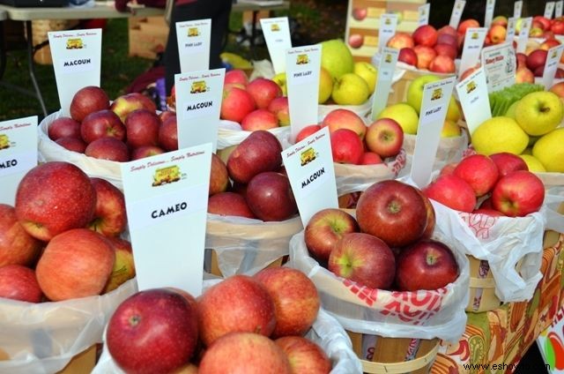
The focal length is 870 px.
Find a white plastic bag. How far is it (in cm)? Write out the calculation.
Location: (389, 303)
Edge pixels: (288, 265), (464, 317)
Size in the image = sqrt((464 - 288)**2 + (317 - 265)**2) = 184 px
True size ~ 20.6 cm
Distance = focal length * true size / size in the image = 870 * 20.6 / 184 = 97.4 cm
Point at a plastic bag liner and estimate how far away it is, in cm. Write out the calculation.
Location: (316, 333)
Edge pixels: (100, 357), (351, 344)
Size in the image = sqrt((351 - 100)**2 + (357 - 344)**2) = 251 px
True size ~ 26.2 cm
Distance = focal length * true size / size in the image = 870 * 26.2 / 251 = 90.8 cm
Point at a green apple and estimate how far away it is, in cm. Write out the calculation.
Location: (402, 116)
Edge pixels: (385, 108), (417, 124)
Size in the image = sqrt((417 - 385)**2 + (124 - 108)**2) = 36 px
True size ~ 6.4 cm
Distance = focal length * true size / size in the image = 870 * 6.4 / 36 = 154.7 cm
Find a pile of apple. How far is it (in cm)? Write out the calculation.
Location: (383, 240)
Edge pixels: (306, 226), (452, 254)
Size in the image = sqrt((452 - 306)**2 + (254 - 226)**2) = 149 px
True size ~ 18.0 cm
Distance = focal length * true size / size in the image = 870 * 18.0 / 149 = 105.1 cm
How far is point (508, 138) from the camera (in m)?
1.469
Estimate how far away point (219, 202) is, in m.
1.152
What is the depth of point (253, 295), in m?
0.880
